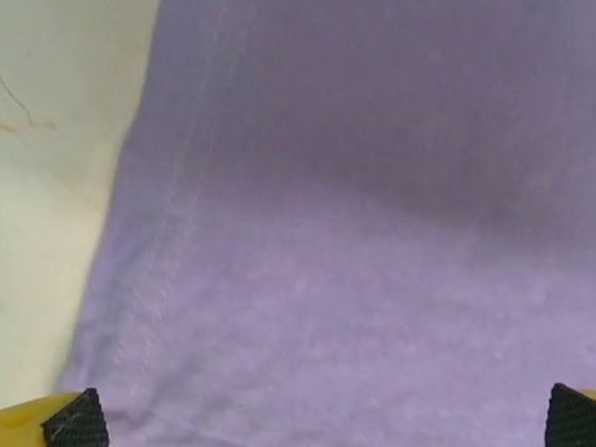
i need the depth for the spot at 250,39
12.5cm

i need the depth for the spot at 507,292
13.0cm

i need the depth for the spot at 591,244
12.5cm

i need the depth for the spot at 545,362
13.3cm

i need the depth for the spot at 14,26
13.2cm

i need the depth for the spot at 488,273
13.0cm

